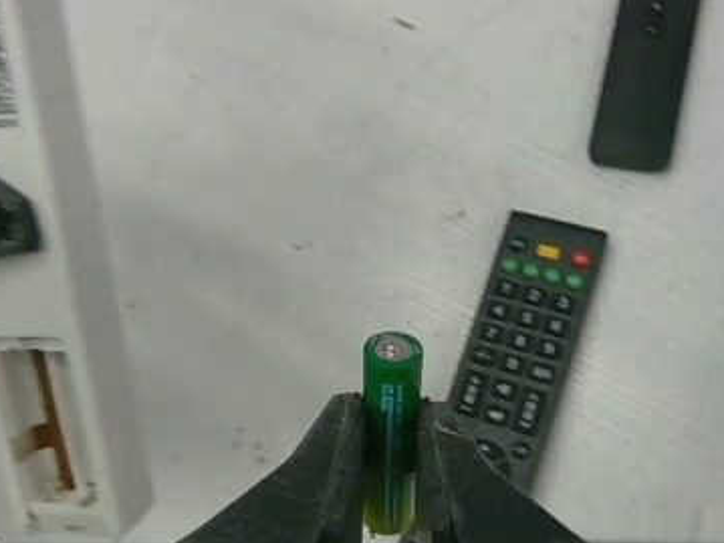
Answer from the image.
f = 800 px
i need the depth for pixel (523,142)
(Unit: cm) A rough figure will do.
39 centimeters
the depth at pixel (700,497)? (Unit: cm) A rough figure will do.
32 centimeters
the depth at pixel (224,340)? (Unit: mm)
408 millimeters
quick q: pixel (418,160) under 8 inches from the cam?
no
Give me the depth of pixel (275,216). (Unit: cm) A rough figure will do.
42 centimeters
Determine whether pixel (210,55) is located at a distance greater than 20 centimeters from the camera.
yes
